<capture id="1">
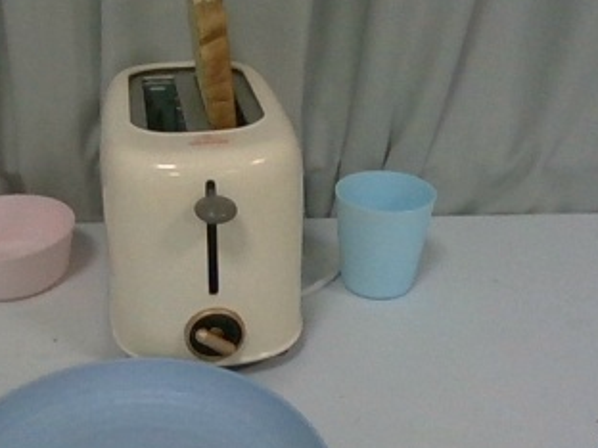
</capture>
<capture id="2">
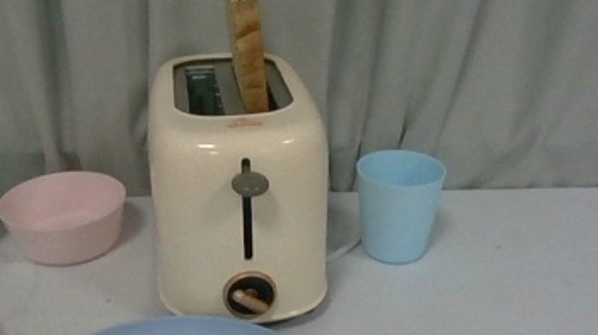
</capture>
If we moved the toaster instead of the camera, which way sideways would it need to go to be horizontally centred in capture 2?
right

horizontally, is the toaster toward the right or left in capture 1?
left

